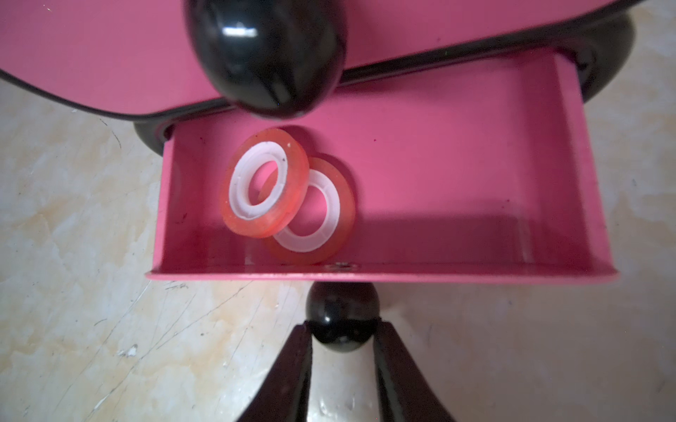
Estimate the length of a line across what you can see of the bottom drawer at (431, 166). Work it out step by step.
True span: about 17.0 cm
Opposite edges: (162, 170), (593, 165)
Apparent span = sqrt((593 - 162)^2 + (170 - 165)^2) = 431 px
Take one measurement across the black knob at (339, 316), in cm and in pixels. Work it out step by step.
True span: about 2.8 cm
Opposite edges: (306, 316), (378, 317)
Apparent span = sqrt((378 - 306)^2 + (317 - 316)^2) = 72 px
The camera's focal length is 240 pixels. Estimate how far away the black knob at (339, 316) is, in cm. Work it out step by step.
Distance from the camera = focal length * true span / apparent span = 240 * 2.8 / 72 = 9.3 cm
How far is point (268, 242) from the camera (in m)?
0.120
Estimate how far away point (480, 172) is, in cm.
10.4
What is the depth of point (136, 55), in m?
0.068
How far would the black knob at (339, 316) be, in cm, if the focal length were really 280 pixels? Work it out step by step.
Distance from the camera = focal length * true span / apparent span = 280 * 2.8 / 72 = 10.9 cm
